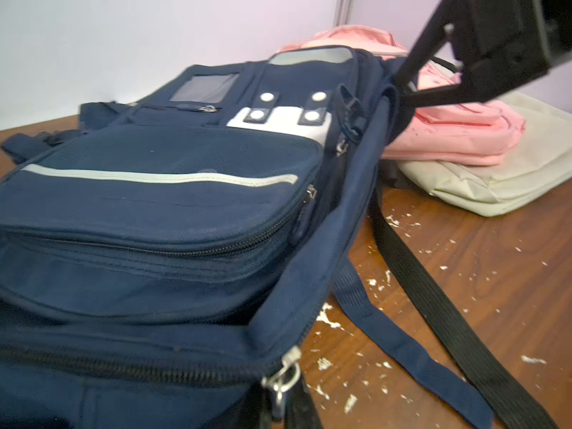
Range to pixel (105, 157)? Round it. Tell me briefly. Its depth is about 7 inches.
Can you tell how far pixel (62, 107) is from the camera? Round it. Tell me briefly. Roughly 15 inches from the viewpoint.
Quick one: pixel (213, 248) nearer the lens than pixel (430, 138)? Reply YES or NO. YES.
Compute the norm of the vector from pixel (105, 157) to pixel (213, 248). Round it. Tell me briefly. That's roughly 5 inches.
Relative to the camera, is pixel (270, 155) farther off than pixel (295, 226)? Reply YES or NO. YES.
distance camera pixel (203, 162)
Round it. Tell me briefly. I'd estimate 6 inches.
